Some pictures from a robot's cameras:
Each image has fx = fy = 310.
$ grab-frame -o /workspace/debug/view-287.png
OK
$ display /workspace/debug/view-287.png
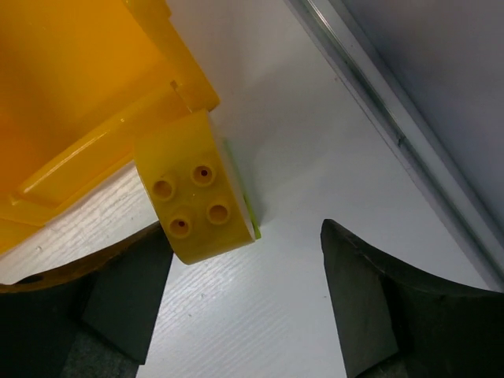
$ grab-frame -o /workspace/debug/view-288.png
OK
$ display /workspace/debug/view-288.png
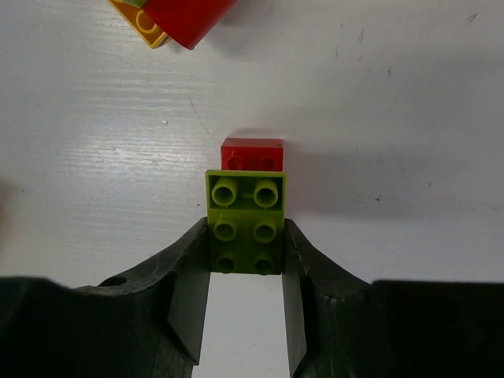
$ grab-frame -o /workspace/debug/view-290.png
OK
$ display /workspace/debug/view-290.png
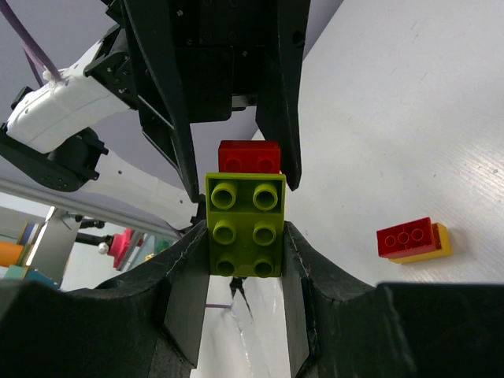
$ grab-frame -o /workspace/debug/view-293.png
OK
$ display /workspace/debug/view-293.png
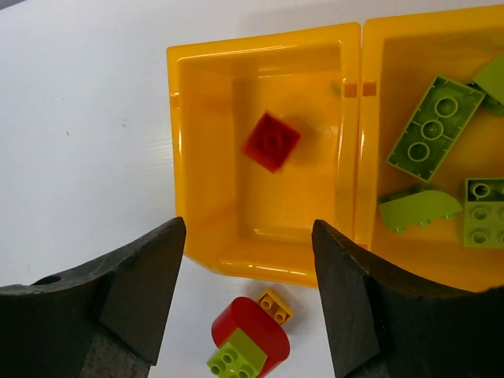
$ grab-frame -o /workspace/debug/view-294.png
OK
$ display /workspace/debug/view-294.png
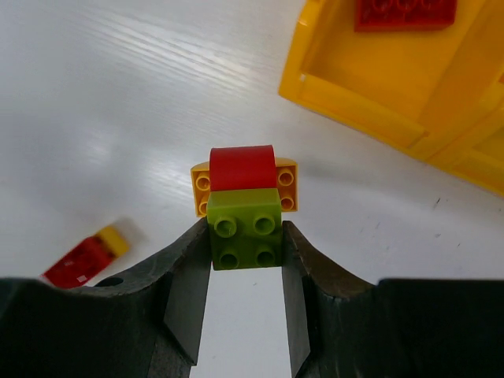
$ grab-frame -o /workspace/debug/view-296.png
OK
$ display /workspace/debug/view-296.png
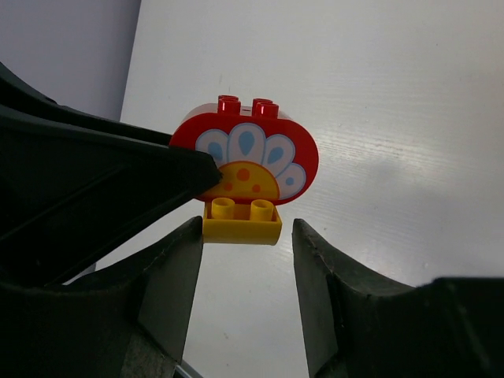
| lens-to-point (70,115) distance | 13 cm. |
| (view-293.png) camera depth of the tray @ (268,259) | 24 cm. |
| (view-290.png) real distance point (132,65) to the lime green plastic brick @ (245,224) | 10 cm. |
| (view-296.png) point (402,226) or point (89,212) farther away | Point (402,226). |
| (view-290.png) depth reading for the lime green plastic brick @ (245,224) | 13 cm. |
